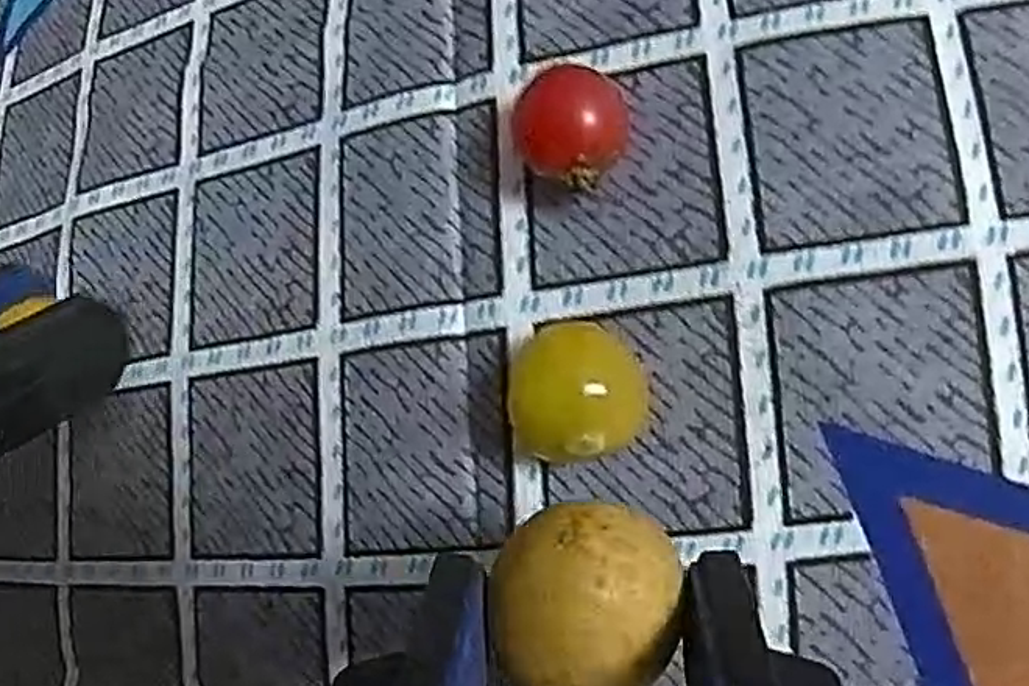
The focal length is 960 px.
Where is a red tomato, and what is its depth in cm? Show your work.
Location: (569, 117)
Endpoints: (513, 106), (628, 145)
Span in the image = √((628 - 513)² + (145 - 106)²) = 121 px
True span ≈ 2.0 cm
Depth = focal length · true span / span in the image = 960 · 2.0 / 121 = 15.9 cm
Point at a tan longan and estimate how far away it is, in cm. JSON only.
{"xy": [586, 604], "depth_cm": 11.0}
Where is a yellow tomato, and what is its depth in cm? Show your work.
Location: (577, 387)
Endpoints: (505, 393), (650, 393)
Span in the image = 650 - 505 = 145 px
True span ≈ 2.2 cm
Depth = focal length · true span / span in the image = 960 · 2.2 / 145 = 14.6 cm
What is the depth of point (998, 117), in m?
0.142
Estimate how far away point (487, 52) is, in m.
0.174
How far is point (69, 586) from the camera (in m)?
0.192
